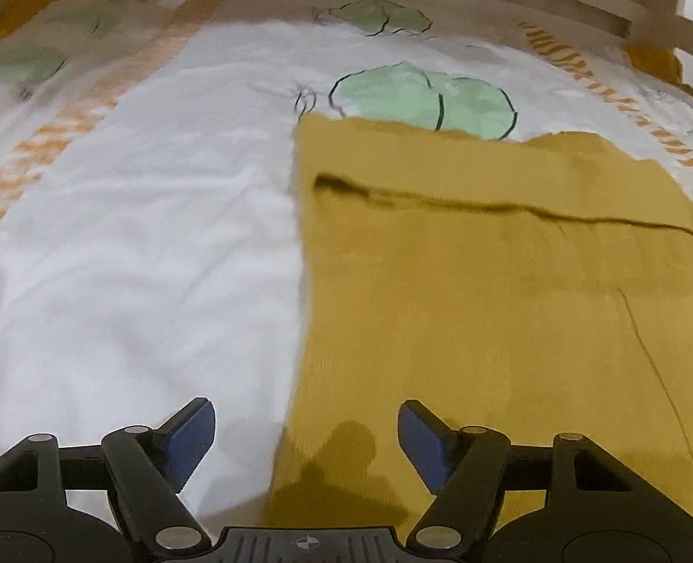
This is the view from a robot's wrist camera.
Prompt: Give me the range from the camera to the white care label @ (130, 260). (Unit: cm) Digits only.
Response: no white care label visible

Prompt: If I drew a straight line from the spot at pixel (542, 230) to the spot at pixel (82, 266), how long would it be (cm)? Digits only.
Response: 30.0

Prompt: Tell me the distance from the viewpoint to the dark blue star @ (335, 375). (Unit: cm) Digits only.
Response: not in frame

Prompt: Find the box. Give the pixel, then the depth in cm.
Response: not in the image

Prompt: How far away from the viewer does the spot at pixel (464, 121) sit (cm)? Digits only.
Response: 44.4

